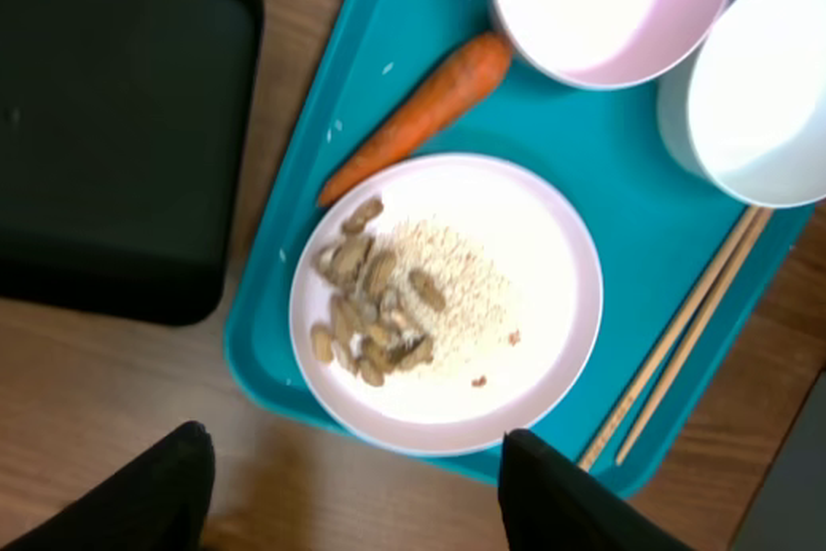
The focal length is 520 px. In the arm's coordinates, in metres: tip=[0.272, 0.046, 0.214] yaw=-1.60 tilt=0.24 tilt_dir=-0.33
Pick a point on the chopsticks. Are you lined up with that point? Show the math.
Chopsticks: pixel (677, 332)
Where the gripper would land: (330, 241)
Error right in the image ≈ 0.224 m
Error up in the image ≈ -0.061 m
Image right, in the arm's axes = (cos(yaw), sin(yaw)) = (cos(-1.60), sin(-1.60)) = (-0.029, -1.000)
Image up, in the arm's axes = (-sin(yaw), cos(yaw)) = (1.000, -0.029)
Move = error right · image right + error up · image up = 0.224 · (-0.029, -1.000) + (-0.061) · (1.000, -0.029) = (-0.067, -0.222) m
Goal = tip + move = (0.272, 0.046) + (-0.067, -0.222) = (0.205, -0.176) m
Distance to move = √((-0.067)² + (-0.222)²) = 0.232 m
Lined up (within 0.02 m)? 0.232 ≥ 0.02, so no
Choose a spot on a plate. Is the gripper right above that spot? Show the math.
Plate: pixel (546, 296)
Where the gripper would land: (330, 241)
Error right in the image ≈ 0.133 m
Error up in the image ≈ -0.036 m
Image right, in the arm's axes = (cos(yaw), sin(yaw)) = (cos(-1.60), sin(-1.60)) = (-0.029, -1.000)
Image up, in the arm's axes = (-sin(yaw), cos(yaw)) = (1.000, -0.029)
Move = error right · image right + error up · image up = 0.133 · (-0.029, -1.000) + (-0.036) · (1.000, -0.029) = (-0.040, -0.132) m
Goal = tip + move = (0.272, 0.046) + (-0.040, -0.132) = (0.232, -0.086) m
Distance to move = √((-0.040)² + (-0.132)²) = 0.138 m
Lined up (within 0.02 m)? 0.138 ≥ 0.02, so no
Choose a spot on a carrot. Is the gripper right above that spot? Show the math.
Carrot: pixel (416, 113)
Where the gripper would land: (330, 241)
Error right in the image ≈ 0.045 m
Error up in the image ≈ 0.071 m
Image right, in the arm's axes = (cos(yaw), sin(yaw)) = (cos(-1.60), sin(-1.60)) = (-0.029, -1.000)
Image up, in the arm's axes = (-sin(yaw), cos(yaw)) = (1.000, -0.029)
Move = error right · image right + error up · image up = 0.045 · (-0.029, -1.000) + 0.071 · (1.000, -0.029) = (0.070, -0.047) m
Goal = tip + move = (0.272, 0.046) + (0.070, -0.047) = (0.342, -0.001) m
Distance to move = √(0.070² + (-0.047)²) = 0.084 m
Lined up (within 0.02 m)? 0.084 ≥ 0.02, so no
